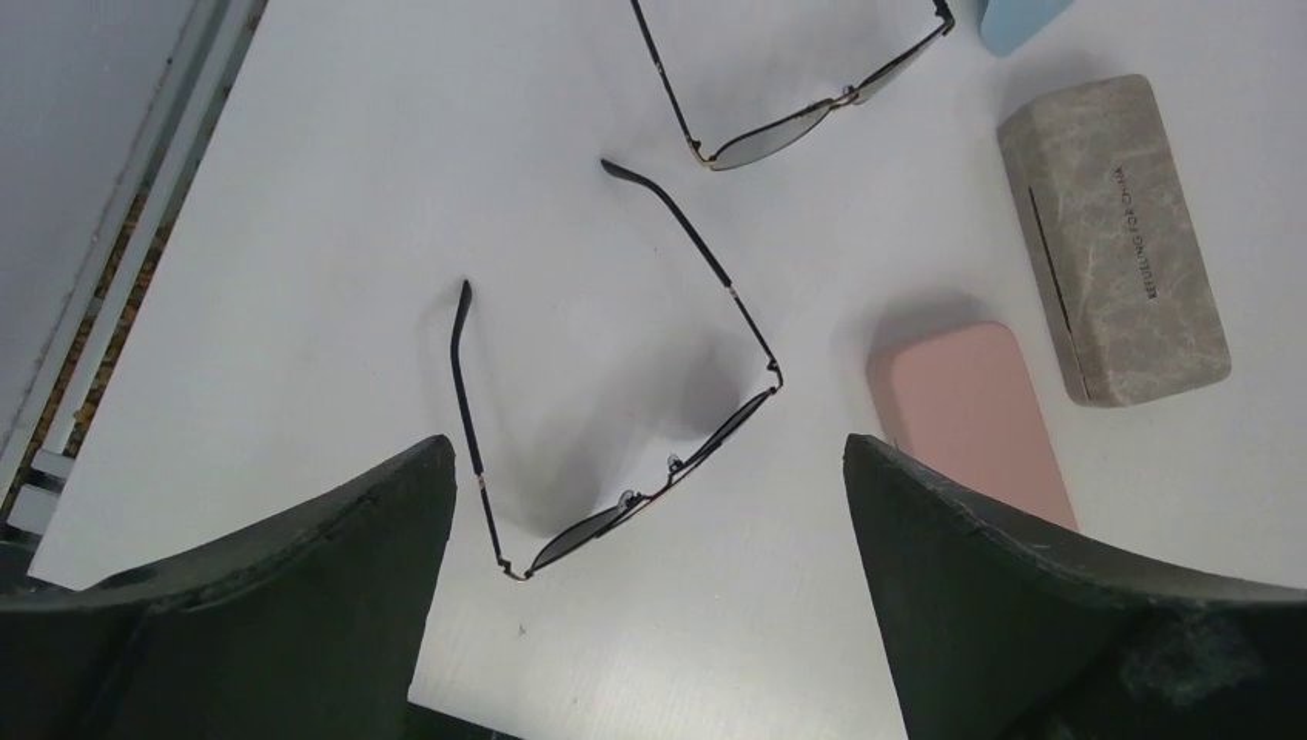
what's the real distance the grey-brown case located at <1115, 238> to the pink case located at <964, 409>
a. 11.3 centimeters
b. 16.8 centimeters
a
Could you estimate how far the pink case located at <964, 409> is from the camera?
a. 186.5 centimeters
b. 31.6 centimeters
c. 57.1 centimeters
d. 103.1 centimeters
b
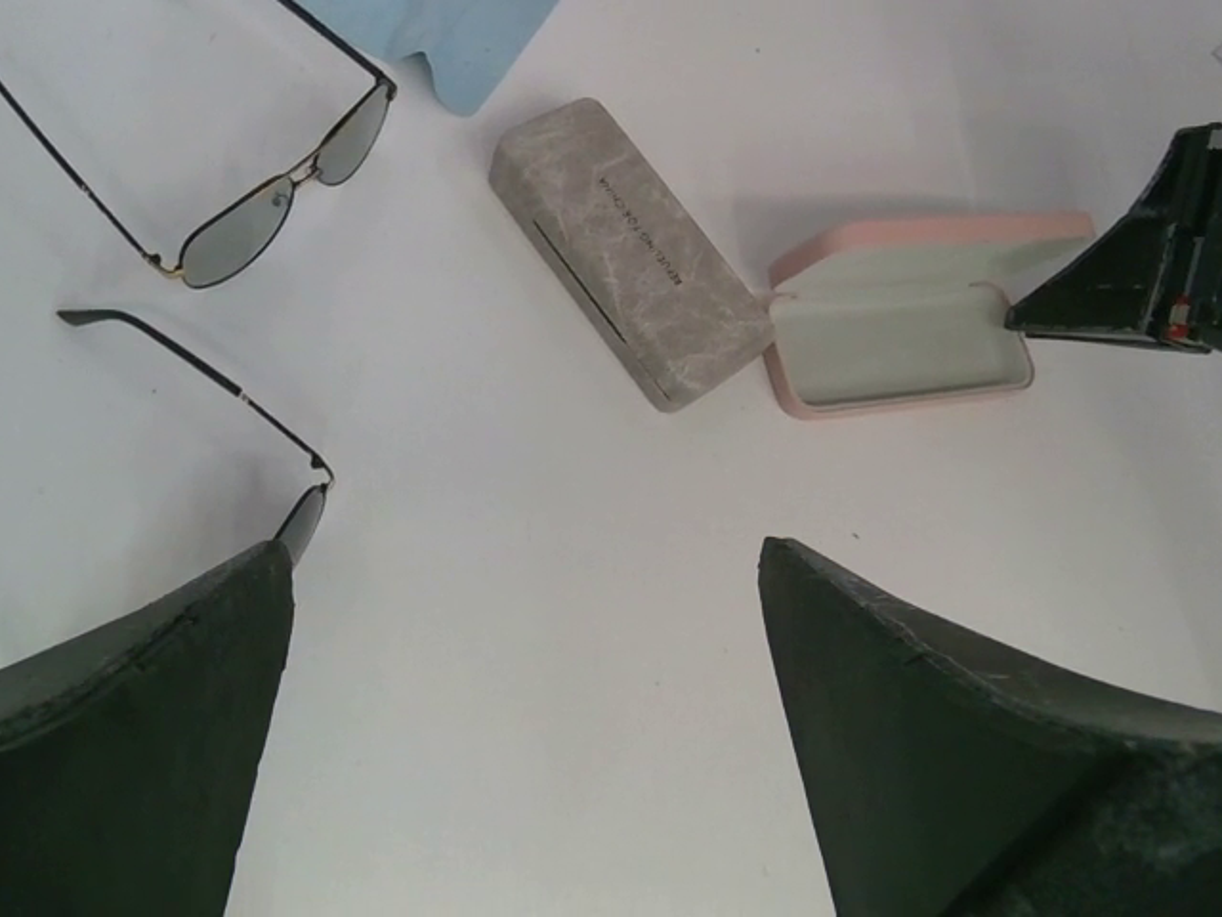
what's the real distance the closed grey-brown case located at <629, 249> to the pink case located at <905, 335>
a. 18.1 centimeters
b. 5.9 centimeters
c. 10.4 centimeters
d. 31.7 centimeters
a
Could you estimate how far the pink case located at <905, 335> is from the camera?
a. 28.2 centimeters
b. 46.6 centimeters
b
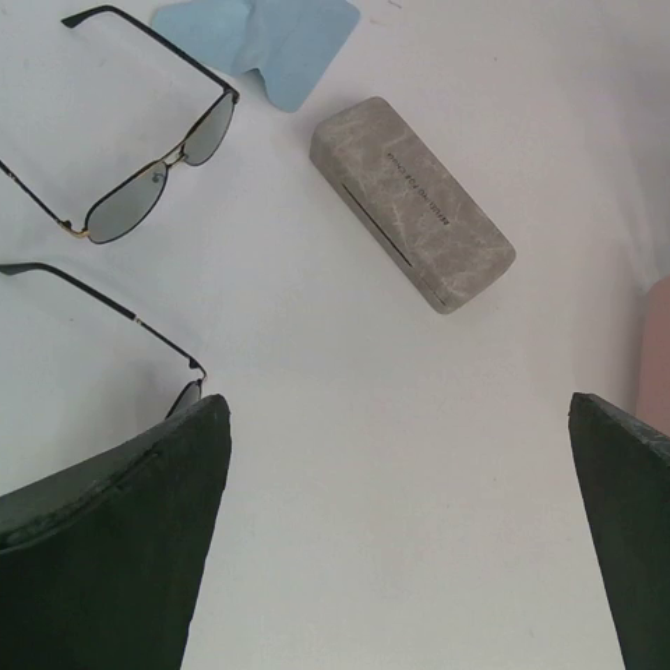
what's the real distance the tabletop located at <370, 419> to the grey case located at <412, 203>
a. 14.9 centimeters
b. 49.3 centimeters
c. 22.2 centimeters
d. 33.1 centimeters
a
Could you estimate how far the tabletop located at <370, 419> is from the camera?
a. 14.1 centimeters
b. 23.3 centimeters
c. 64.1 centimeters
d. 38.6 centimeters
d
